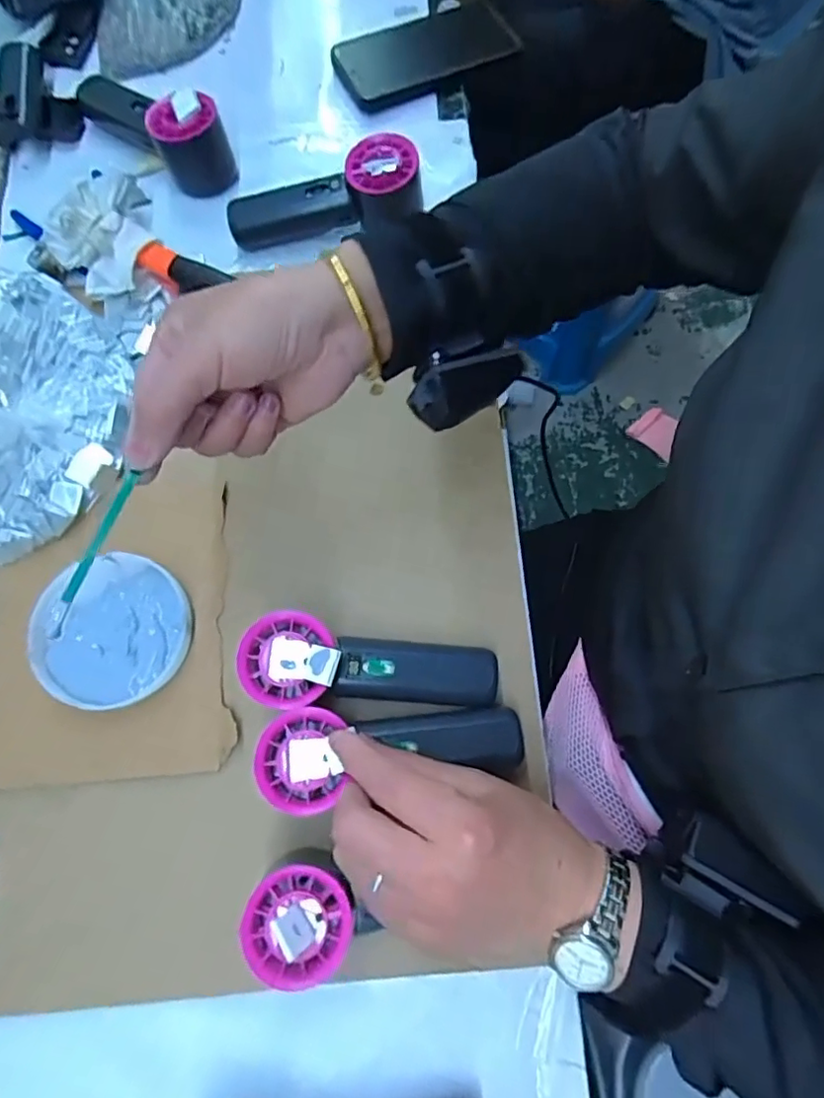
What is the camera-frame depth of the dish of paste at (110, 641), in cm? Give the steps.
Opposite edges: (27, 631), (192, 631)
True size parallel to the image plane ≈ 11.0 cm
Apparent size = 192 - 27 = 165 px
Focal length ≈ 570 px
Depth = focal length × true size / apparent size = 570 × 11.0 / 165 = 38.0 cm
